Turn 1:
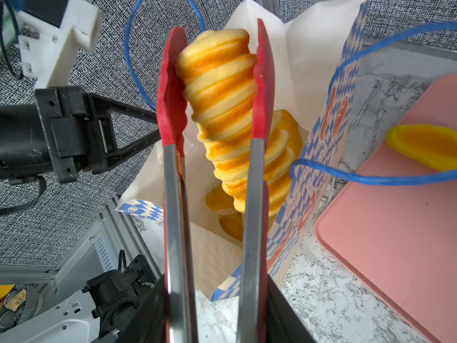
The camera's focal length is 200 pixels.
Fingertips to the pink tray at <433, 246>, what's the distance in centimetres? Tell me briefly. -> roughly 38.5cm
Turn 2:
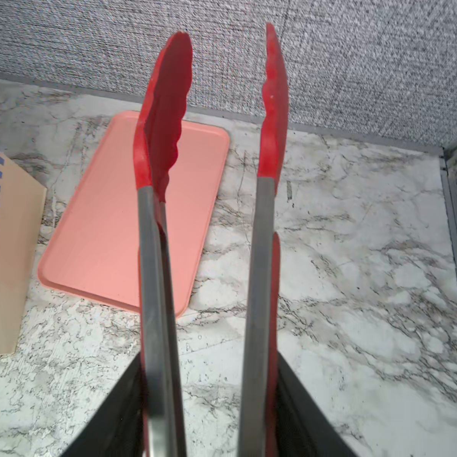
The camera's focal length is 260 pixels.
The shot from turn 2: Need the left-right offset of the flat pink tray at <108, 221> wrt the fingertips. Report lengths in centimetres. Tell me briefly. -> 18.4cm to the left.
